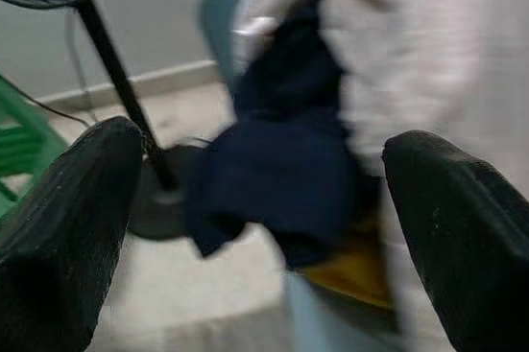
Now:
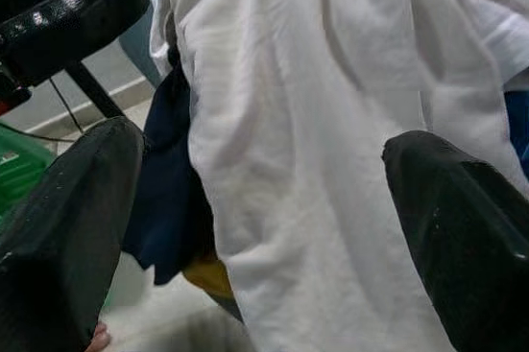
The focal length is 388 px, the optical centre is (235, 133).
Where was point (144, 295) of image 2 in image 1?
[120, 299]
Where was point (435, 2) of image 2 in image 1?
out of view
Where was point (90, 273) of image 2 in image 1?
on the gripper
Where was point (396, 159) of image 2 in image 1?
on the gripper
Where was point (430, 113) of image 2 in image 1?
out of view
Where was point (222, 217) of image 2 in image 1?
hidden
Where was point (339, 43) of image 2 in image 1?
out of view
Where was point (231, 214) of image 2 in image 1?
hidden
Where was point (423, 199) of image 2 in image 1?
on the gripper
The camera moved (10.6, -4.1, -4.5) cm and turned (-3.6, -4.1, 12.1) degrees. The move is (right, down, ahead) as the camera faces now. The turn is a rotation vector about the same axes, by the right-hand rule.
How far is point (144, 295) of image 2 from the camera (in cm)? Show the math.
In image 1: (120, 299)
Lens distortion: small
Without the rotation = (120, 299) rotated by (3.6, 4.1, -12.1) degrees = (185, 285)
Shift in x = 185 - 144 = 41 px
Pixels from centre = 185 - 235 = -50 px
Depth = (focal length × move right - pixels from centre × move ahead) / shift = (388 × 10.6 - (-50) × (-4.5)) / 41 = (4112.8 - 225) / 41 = 3887.8 / 41 = 94.8 cm
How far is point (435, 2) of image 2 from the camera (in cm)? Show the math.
In image 1: out of view, so can't triangulate
Depth ≈ 14.7 cm
